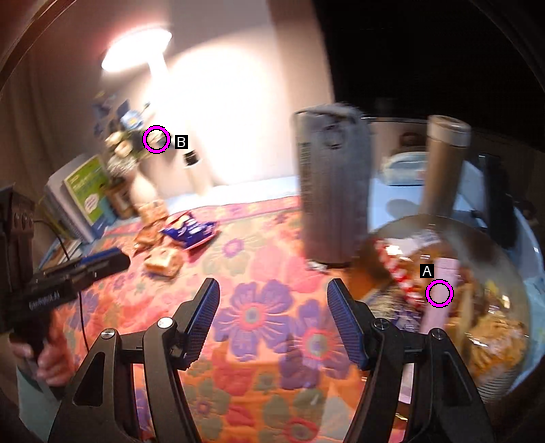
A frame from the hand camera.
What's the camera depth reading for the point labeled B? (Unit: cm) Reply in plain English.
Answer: Looks like 49.1 centimetres.
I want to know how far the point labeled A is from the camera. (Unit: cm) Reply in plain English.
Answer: I'd estimate 13.9 centimetres.
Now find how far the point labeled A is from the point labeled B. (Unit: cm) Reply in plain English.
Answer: roughly 67.0 centimetres
